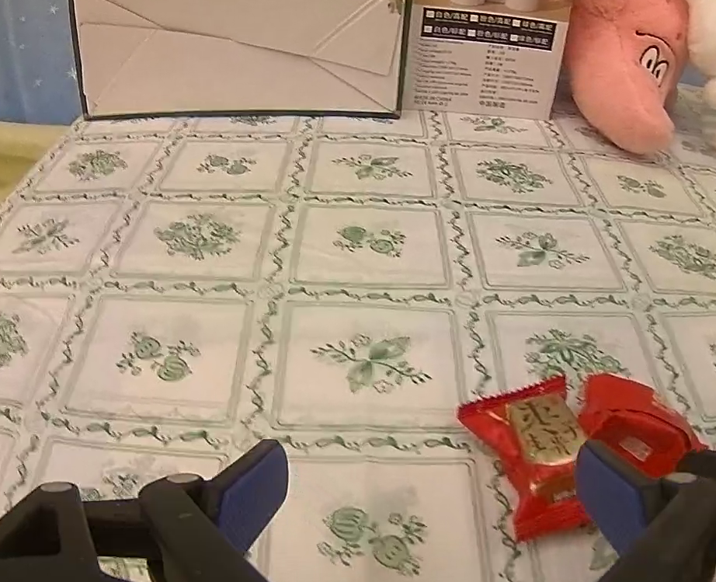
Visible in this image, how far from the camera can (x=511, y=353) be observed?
26.9 cm

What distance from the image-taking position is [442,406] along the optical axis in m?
0.246

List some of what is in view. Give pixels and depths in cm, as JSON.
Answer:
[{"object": "gold label", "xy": [537, 454], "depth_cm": 19.4}, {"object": "small product box", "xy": [491, 4], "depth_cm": 40.9}, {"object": "pink plush", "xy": [627, 58], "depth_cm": 42.2}, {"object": "white carton", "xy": [238, 43], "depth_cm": 41.1}]

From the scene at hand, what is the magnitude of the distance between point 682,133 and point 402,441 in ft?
1.438

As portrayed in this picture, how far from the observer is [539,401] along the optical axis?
214 millimetres

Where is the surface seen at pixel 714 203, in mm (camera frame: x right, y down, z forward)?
(270, -70, 382)

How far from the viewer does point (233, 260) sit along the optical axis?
0.312m

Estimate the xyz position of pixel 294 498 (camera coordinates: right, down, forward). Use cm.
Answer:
(-2.6, 7.8, 21.1)

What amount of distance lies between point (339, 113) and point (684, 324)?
0.985 ft

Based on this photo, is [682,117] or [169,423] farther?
[682,117]

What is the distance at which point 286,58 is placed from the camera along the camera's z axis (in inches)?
16.55

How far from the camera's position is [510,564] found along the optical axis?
191 mm

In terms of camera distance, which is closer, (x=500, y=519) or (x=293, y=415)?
(x=500, y=519)

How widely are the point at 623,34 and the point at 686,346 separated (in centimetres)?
30.0

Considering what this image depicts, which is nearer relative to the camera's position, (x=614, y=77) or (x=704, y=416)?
(x=704, y=416)

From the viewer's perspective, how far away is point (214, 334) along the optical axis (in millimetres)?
274

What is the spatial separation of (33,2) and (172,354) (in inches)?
36.35

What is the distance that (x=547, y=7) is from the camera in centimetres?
40.7
